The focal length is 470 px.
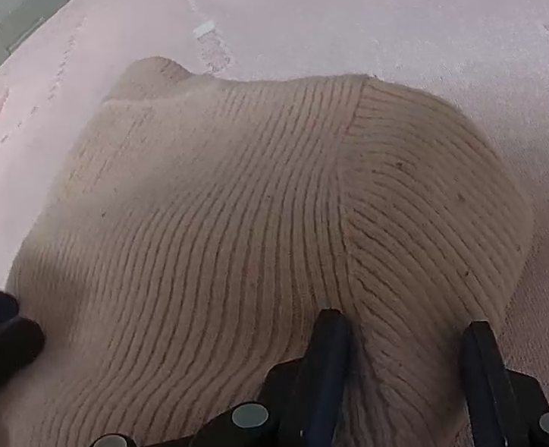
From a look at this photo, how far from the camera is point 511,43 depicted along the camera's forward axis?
8.69 inches

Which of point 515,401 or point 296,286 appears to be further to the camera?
point 296,286

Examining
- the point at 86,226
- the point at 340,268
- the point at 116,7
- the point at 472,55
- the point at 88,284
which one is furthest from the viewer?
the point at 116,7

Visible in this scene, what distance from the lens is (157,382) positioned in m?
0.128

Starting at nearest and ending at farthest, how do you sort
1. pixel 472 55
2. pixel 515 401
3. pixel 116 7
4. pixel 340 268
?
1. pixel 515 401
2. pixel 340 268
3. pixel 472 55
4. pixel 116 7

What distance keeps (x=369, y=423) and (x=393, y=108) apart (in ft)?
0.354

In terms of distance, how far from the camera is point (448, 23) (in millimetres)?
257

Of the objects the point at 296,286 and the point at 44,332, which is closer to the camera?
the point at 296,286

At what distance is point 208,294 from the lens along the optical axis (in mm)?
138

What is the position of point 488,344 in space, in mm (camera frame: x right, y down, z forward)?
(46, 27, 93)

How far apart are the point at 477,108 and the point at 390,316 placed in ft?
0.430

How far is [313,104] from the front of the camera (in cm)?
17.7

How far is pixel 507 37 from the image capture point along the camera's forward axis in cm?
22.6

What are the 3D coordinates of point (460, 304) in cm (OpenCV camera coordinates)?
(4.8, 2.1, 11.3)

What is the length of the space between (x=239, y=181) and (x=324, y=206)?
38mm

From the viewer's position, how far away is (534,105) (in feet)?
0.604

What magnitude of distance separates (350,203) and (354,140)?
0.096 ft

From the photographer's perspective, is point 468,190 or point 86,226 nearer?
point 468,190

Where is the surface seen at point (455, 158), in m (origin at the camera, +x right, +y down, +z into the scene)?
(0.056, -0.020, 0.138)

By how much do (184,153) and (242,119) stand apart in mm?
28

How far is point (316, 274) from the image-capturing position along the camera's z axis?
0.416ft

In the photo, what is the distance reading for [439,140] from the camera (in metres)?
0.144

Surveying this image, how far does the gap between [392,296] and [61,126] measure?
365 mm
